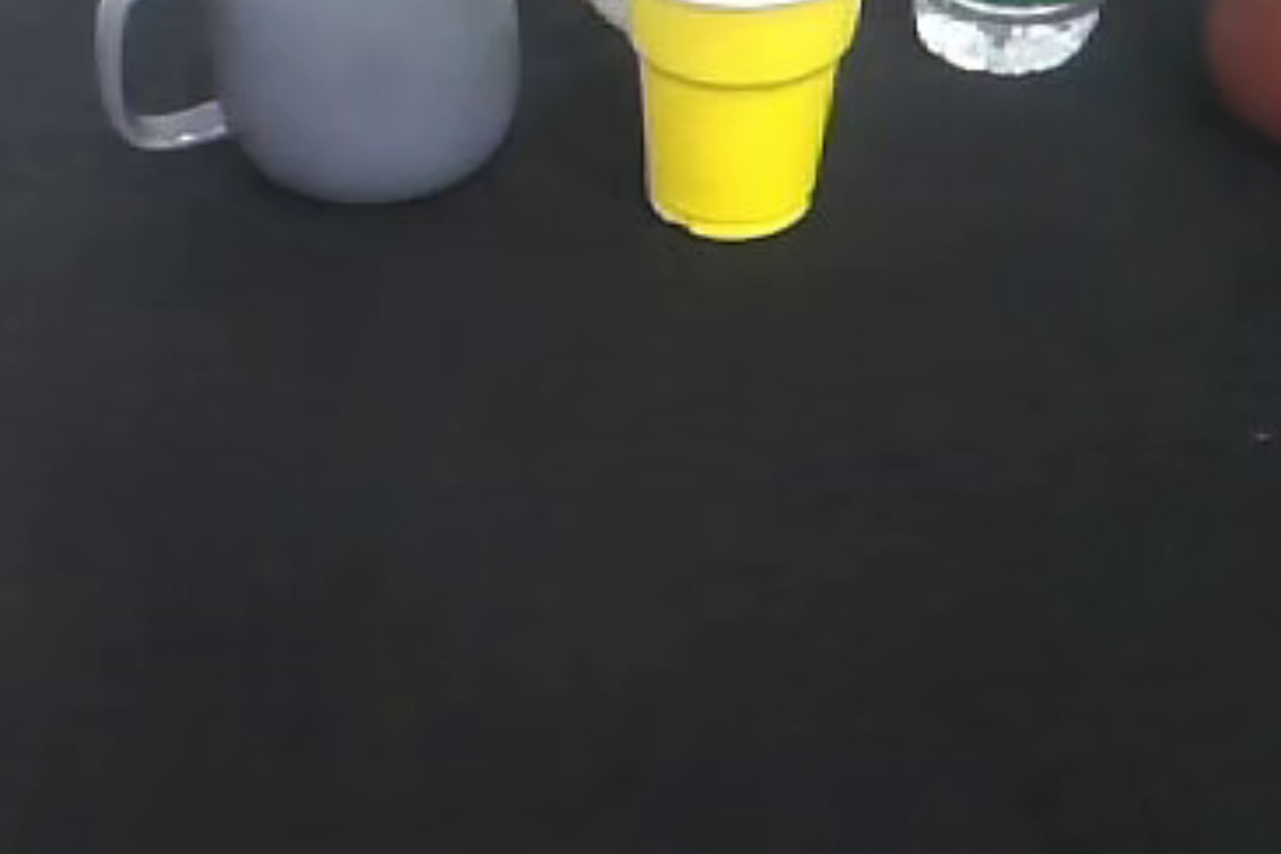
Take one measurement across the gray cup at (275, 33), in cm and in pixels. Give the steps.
True span: about 11.3 cm
Edges: (99, 33), (516, 33)
Span in pixels = 516 - 99 = 417 px
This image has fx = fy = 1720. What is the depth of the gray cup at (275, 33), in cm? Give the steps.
Distance = focal length * true span / span in pixels = 1720 * 11.3 / 417 = 46.6 cm
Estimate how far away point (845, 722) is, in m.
0.359
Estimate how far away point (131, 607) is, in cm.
38.7
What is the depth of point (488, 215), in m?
0.489
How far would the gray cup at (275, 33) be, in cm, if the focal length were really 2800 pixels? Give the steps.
Distance = focal length * true span / span in pixels = 2800 * 11.3 / 417 = 75.9 cm
